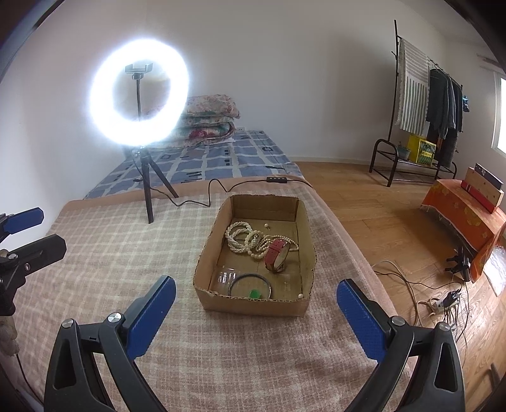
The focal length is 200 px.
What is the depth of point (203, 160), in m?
0.910
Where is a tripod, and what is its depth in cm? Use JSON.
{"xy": [138, 73], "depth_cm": 28.7}
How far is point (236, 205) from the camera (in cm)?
45.8
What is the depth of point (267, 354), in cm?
22.0
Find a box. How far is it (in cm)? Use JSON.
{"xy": [285, 215], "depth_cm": 45.4}
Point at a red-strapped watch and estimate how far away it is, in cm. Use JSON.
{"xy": [278, 251], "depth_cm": 30.9}
